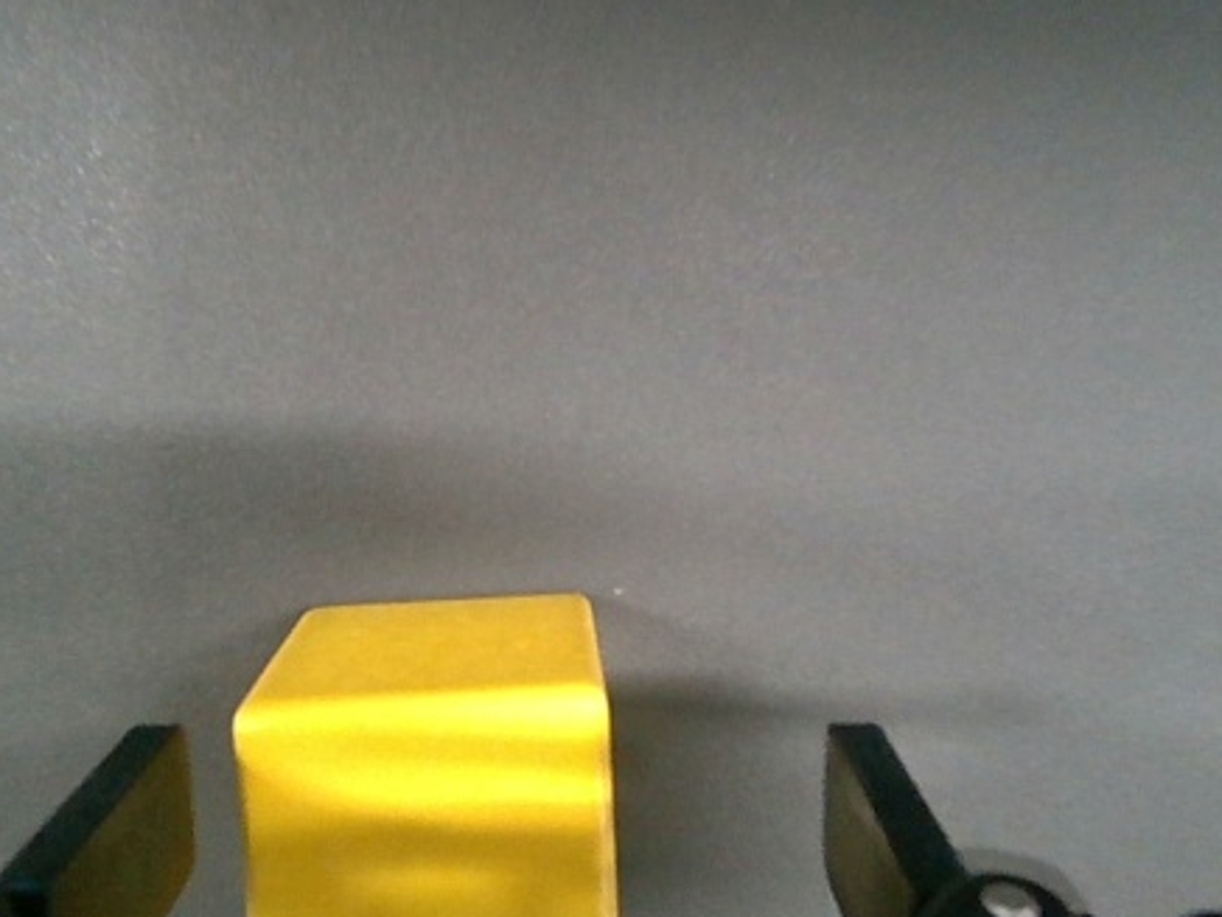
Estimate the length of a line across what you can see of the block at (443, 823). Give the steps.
Physical span ≈ 4.6 cm
Endpoints: (244, 834), (616, 814)
Apparent span = √((616 − 244)² + (834 − 814)²) = 373 px
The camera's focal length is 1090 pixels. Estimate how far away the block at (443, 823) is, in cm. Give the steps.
Depth = focal length × physical span / apparent span = 1090 × 4.6 / 373 = 13.4 cm
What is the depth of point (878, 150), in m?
0.19
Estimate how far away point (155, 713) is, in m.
0.19
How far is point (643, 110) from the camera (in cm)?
18.4
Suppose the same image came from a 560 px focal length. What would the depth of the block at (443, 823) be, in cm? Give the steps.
Depth = focal length × physical span / apparent span = 560 × 4.6 / 373 = 6.9 cm
